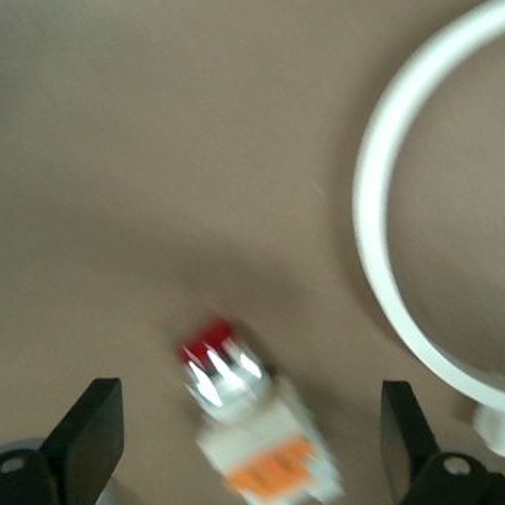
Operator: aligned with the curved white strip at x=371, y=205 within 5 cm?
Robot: no
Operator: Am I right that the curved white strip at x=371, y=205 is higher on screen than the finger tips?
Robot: yes
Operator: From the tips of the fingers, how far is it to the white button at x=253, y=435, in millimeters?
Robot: 48 mm
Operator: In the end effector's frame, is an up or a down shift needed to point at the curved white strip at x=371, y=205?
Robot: up
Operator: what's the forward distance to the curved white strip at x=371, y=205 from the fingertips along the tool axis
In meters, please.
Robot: 0.05 m
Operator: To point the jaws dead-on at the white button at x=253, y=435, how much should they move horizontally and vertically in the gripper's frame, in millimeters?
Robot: 2 mm left, then 25 mm down
